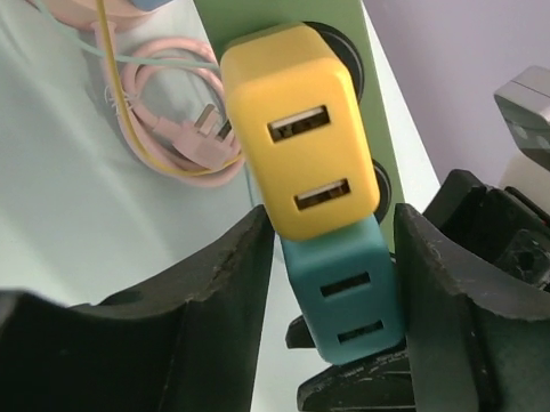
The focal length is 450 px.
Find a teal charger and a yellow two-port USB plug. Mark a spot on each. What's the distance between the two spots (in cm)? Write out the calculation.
Teal charger: pixel (340, 271), depth: about 10.5 cm
Yellow two-port USB plug: pixel (292, 108), depth: about 9.1 cm
Offset in the image plane: about 3.8 cm
Depth offset = 10.5 - 9.1 = 1.4 cm
Straight-line distance = sqrt(offset in the image plane^2 + depth offset^2) = sqrt(3.8^2 + 1.4^2) = 4.0 cm
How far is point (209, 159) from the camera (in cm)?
28.3
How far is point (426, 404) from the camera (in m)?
0.10
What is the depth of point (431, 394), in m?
0.09
